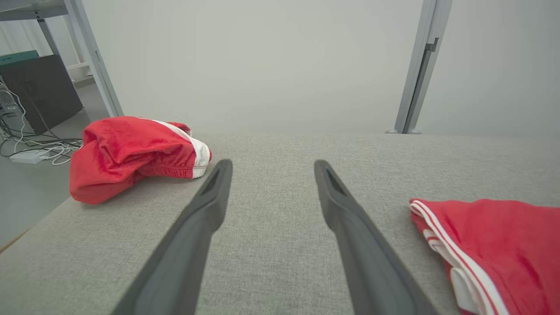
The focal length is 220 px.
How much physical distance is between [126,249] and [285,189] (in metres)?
0.17

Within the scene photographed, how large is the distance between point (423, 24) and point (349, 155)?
1.513ft

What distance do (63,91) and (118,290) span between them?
192.5cm

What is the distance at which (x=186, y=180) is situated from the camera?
28.8 centimetres

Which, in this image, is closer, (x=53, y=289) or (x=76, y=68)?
(x=53, y=289)

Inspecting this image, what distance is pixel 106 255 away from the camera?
200 millimetres

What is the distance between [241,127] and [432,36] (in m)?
0.60

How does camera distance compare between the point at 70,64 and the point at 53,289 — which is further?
the point at 70,64

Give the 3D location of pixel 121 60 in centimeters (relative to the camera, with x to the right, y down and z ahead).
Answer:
(-52.2, -30.4, 68.4)

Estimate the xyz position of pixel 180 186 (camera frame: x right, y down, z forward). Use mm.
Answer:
(-131, 45, 279)

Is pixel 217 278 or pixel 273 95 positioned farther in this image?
pixel 273 95

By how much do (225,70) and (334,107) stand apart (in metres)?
0.35

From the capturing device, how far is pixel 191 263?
0.06 metres

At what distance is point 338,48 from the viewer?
577mm

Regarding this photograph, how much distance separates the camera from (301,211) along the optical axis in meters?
0.23

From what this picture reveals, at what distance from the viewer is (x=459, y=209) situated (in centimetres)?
18.8

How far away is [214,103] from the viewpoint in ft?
2.35

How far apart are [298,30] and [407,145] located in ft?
1.38

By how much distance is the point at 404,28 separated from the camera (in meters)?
0.53

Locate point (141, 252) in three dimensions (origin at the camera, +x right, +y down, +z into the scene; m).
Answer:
(-0.133, 0.096, 0.200)

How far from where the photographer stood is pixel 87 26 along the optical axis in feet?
2.10

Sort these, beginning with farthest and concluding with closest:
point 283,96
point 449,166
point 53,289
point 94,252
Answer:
point 283,96
point 449,166
point 94,252
point 53,289

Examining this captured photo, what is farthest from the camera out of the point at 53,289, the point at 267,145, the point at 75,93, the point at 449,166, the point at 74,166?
the point at 75,93
